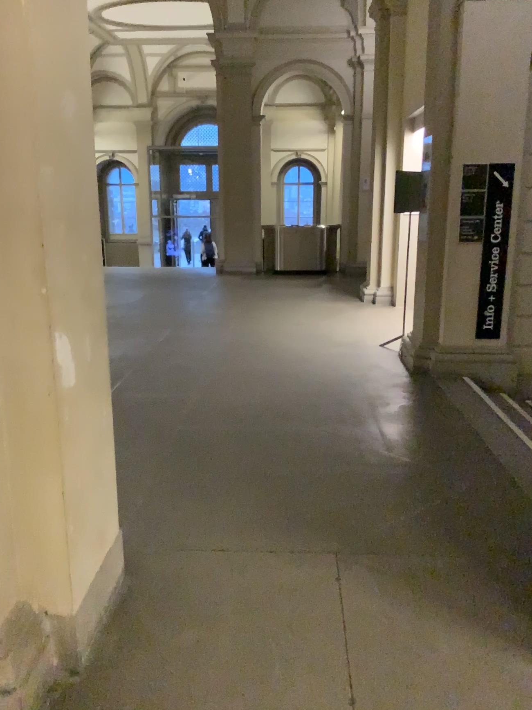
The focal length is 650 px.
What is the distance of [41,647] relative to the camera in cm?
207

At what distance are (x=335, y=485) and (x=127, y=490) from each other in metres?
1.15

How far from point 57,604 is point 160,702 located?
463mm

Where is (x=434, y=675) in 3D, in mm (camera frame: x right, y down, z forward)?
(563, 1071, 2205)

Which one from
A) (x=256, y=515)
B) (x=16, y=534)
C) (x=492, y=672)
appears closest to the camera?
(x=16, y=534)

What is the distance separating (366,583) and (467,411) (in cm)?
249

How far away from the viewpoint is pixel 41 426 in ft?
6.62

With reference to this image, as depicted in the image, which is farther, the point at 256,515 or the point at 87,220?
the point at 256,515

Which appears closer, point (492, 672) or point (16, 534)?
point (16, 534)

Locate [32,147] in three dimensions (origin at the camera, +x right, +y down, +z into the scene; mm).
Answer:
(-651, -578, 1816)

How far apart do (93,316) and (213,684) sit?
1314 millimetres

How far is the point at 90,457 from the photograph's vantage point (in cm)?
231

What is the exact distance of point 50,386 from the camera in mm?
2008

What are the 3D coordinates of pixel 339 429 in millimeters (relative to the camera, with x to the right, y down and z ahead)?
(502, 513, 4508)

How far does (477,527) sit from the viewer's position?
10.4 ft

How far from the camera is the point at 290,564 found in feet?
9.44

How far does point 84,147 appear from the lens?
2283mm

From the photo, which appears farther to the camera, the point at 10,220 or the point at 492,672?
the point at 492,672

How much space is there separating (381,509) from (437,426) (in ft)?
4.50

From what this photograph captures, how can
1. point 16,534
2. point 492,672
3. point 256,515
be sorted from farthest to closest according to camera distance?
point 256,515 → point 492,672 → point 16,534

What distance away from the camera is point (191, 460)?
4.00m

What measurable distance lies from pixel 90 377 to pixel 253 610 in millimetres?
1101

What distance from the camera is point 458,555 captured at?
293 cm
